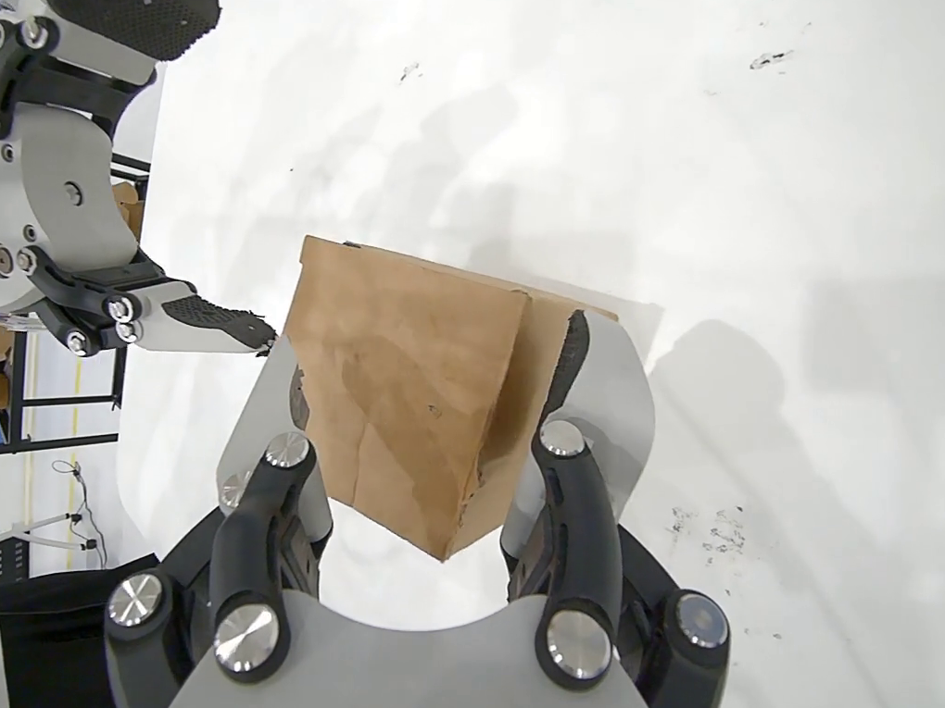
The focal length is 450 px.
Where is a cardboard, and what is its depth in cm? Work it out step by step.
Pixel: (425, 364)
Endpoints: (379, 522), (453, 267)
Apparent size = √((453 − 379)² + (522 − 267)²) = 266 px
Real size ≈ 8.1 cm
Distance = focal length × real size ÷ apparent size = 450 × 8.1 ÷ 266 = 13.7 cm
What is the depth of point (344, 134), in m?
0.28
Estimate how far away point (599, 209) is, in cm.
18.2
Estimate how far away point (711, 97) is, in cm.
15.6
